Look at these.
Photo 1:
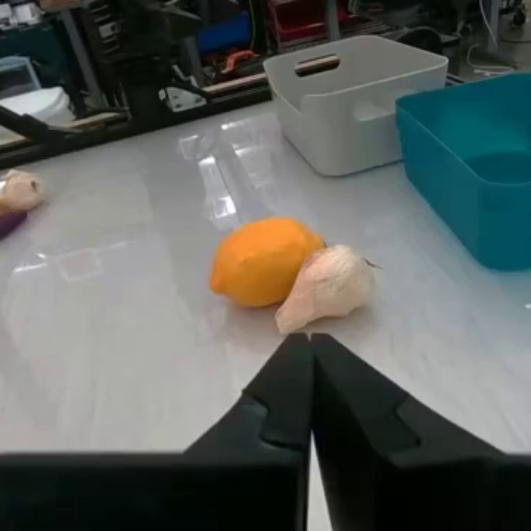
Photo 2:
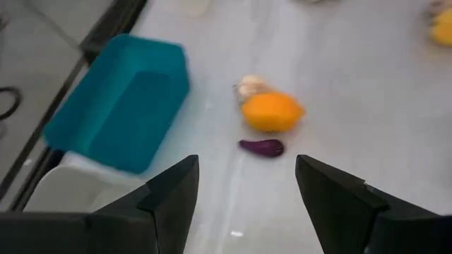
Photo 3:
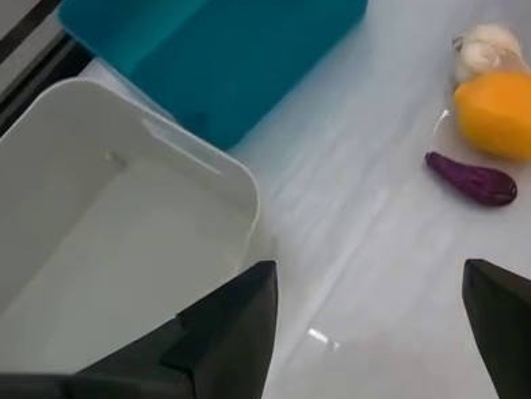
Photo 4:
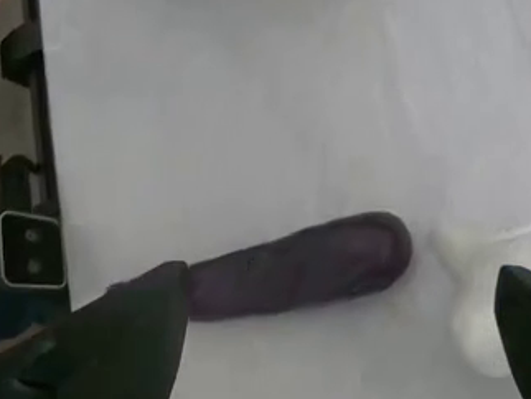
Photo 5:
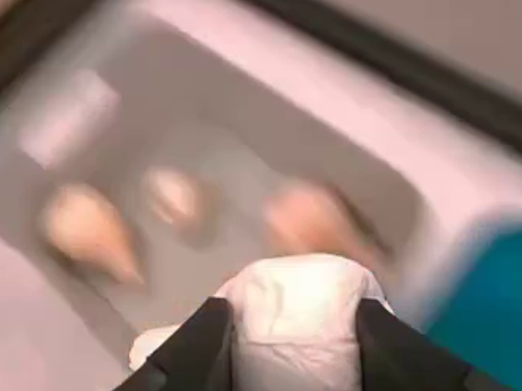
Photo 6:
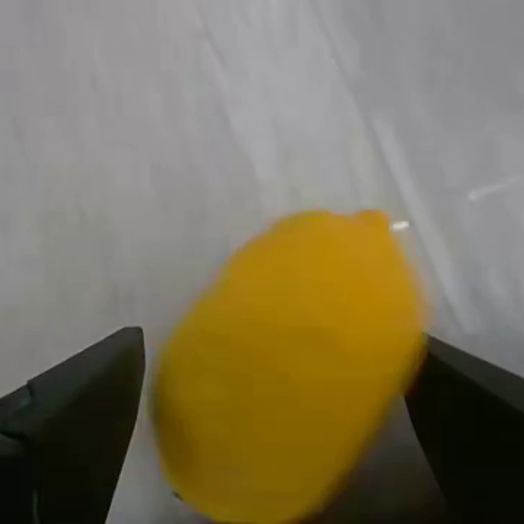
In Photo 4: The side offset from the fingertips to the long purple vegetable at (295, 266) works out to one centimetre left.
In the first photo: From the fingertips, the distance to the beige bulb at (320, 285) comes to seventeen centimetres.
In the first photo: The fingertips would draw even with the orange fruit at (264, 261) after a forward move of eighteen centimetres.
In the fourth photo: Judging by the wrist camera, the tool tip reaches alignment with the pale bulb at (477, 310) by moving down.
